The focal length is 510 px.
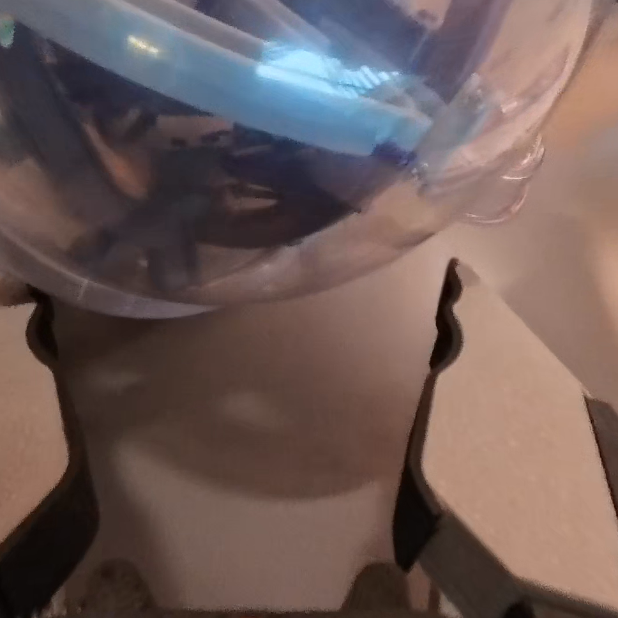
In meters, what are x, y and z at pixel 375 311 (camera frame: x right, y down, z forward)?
(0.025, 0.001, 0.217)

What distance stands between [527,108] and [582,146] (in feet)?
0.955

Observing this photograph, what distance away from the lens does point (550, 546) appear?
6.8 cm

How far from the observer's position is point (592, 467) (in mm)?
80

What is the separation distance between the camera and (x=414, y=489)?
0.075 m

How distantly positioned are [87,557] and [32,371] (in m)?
0.079

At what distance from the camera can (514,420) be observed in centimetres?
8.6

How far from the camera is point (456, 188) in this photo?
0.310ft

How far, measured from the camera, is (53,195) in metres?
0.078

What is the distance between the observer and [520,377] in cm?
9.5

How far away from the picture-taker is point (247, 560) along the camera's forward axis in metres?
0.161

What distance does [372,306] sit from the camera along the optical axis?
21.7 cm

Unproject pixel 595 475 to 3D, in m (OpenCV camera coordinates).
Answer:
(0.040, 0.023, 0.079)

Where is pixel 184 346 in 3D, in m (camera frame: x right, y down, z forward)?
(-0.043, 0.012, 0.168)
